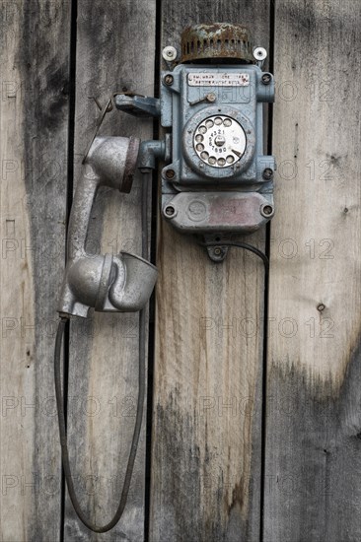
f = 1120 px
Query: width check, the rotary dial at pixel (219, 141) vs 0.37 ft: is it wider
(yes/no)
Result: No.
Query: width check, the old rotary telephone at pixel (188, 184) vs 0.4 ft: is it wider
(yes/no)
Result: Yes.
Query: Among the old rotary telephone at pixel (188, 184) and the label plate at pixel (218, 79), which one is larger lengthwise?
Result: The old rotary telephone.
